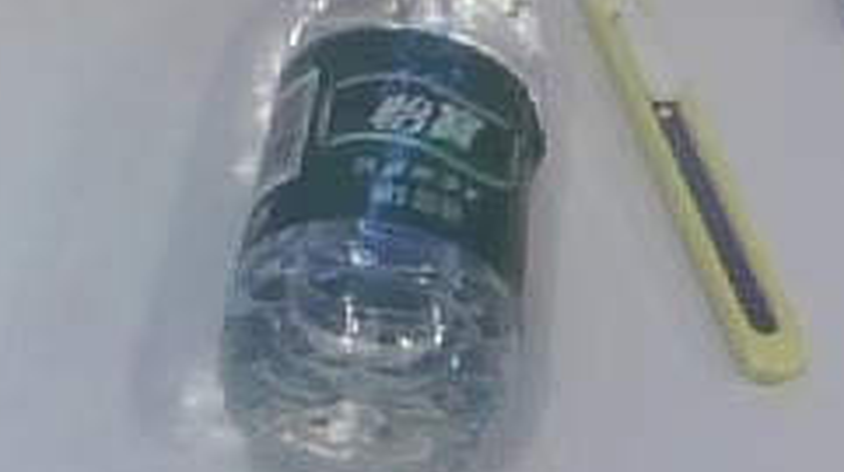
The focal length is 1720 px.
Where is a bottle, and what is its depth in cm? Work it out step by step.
Position in the image: (372, 323)
Opposite edges: (268, 138), (531, 196)
Size in the image = sqrt((531 - 268)^2 + (196 - 138)^2) = 269 px
Physical size ≈ 5.7 cm
Distance from the camera = focal length * physical size / size in the image = 1720 * 5.7 / 269 = 36.4 cm
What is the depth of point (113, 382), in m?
0.388
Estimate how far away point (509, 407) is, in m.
0.382
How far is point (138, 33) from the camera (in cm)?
45.2
